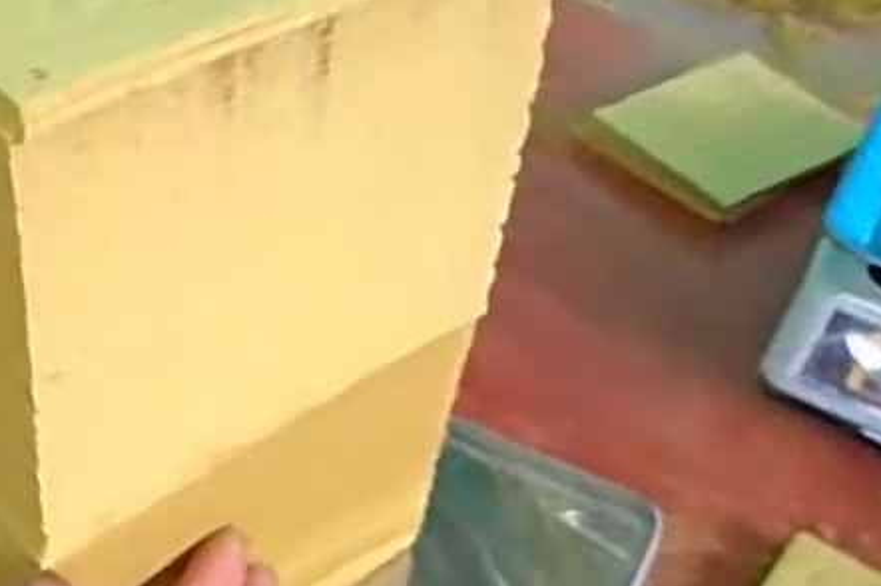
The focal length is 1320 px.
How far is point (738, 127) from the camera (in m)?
0.852
